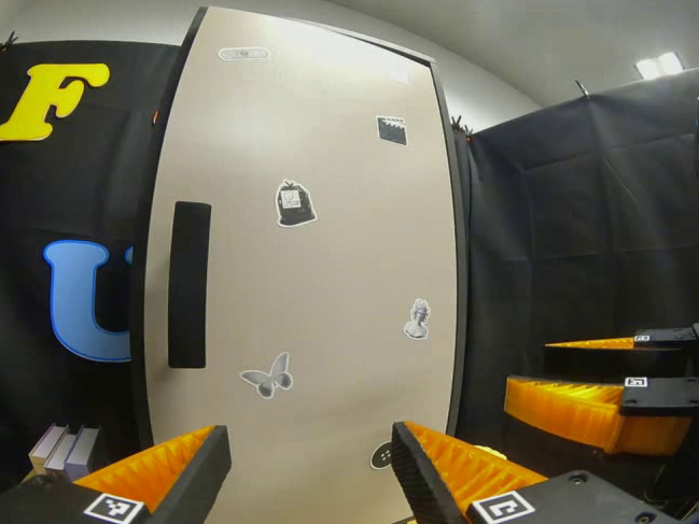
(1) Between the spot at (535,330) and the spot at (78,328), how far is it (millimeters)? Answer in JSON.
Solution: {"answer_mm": 1387}
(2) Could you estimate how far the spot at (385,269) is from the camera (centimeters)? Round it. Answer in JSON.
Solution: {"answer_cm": 40}
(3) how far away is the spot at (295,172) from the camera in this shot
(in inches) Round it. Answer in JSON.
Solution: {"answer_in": 14}
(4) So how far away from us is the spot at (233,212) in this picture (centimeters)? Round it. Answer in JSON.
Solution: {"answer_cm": 33}
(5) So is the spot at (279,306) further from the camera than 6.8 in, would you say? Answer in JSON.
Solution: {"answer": true}
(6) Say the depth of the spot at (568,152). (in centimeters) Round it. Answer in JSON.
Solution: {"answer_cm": 106}
